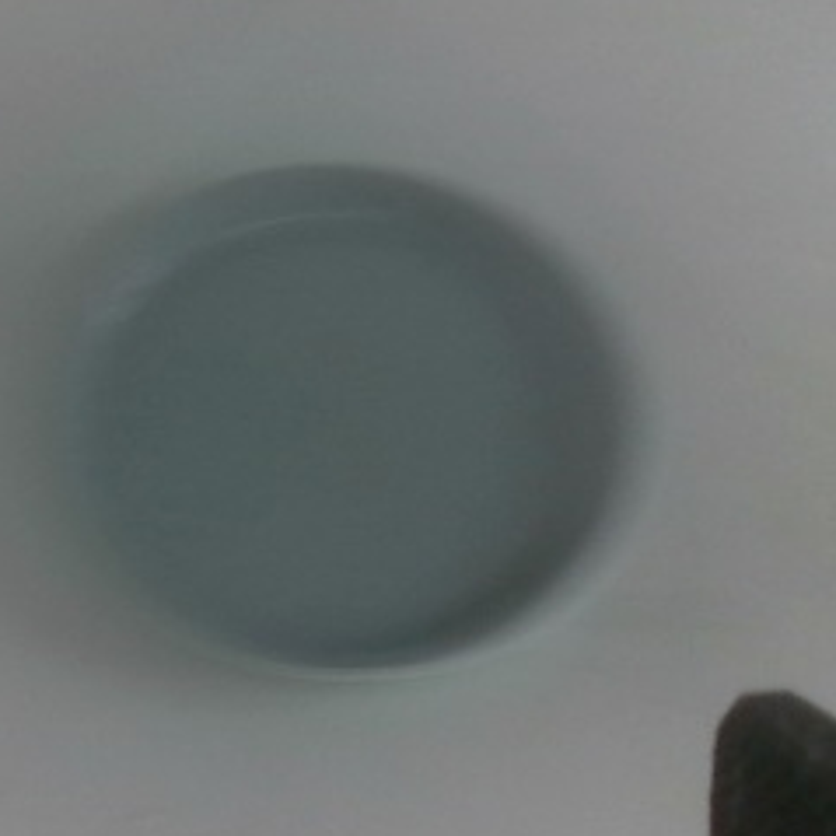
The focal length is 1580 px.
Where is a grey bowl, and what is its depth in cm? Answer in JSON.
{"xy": [351, 386], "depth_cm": 53.2}
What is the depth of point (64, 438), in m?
0.53
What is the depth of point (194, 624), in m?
0.49
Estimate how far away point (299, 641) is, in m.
0.48
